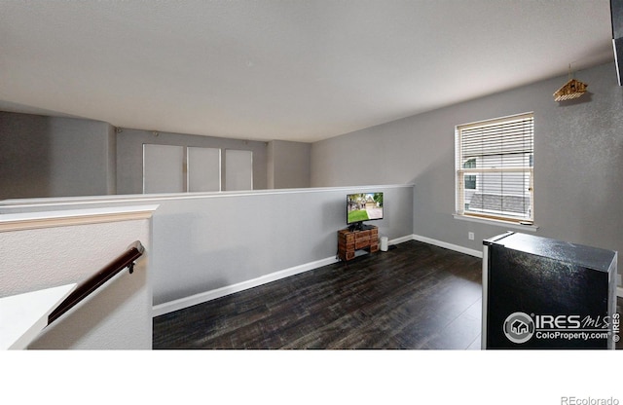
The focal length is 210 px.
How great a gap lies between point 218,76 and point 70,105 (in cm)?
302

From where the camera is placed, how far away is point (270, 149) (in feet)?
22.2

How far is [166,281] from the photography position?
193 cm

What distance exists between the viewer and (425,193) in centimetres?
397

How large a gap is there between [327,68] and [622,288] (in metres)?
3.95

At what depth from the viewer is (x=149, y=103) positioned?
339 cm

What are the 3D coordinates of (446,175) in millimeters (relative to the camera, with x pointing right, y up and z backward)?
(2361, 469, -3645)

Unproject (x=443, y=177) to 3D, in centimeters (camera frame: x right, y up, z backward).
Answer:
(234, 44, -369)

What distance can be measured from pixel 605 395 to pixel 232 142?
276 inches

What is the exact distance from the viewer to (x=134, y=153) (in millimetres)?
5148

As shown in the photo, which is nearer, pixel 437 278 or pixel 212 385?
pixel 212 385

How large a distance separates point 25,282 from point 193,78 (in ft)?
8.32

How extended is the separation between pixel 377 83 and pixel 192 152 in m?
5.21

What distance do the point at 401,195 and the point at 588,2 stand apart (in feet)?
9.28

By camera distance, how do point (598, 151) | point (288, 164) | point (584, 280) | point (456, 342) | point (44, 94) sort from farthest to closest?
1. point (288, 164)
2. point (44, 94)
3. point (598, 151)
4. point (456, 342)
5. point (584, 280)

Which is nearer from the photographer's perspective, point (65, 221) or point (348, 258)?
point (65, 221)

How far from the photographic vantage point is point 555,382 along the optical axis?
1.16ft

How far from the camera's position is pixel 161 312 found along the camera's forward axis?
1890 millimetres

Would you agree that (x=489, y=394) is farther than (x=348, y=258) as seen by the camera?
No

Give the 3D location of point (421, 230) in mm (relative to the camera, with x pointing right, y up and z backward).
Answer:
(2148, -544, -4082)

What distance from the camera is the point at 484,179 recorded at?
329cm

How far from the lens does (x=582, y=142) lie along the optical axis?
7.79 ft

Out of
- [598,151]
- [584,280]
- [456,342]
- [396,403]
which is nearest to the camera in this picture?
[396,403]
